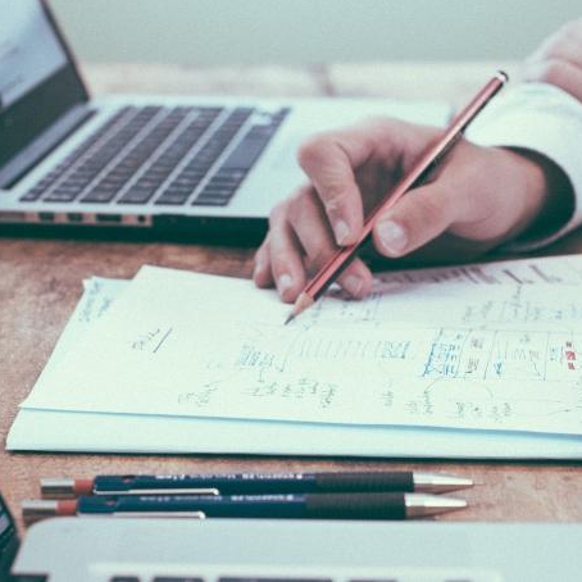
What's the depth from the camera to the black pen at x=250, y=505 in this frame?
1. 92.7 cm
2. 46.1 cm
2.
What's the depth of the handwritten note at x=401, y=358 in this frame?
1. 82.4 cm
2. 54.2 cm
2.
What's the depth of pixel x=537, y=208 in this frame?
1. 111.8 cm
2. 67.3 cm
2.
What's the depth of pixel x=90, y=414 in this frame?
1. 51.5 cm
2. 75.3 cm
1.
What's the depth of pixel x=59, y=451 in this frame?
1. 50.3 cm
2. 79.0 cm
1.
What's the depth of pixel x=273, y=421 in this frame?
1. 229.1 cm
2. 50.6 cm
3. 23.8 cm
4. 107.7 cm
2.
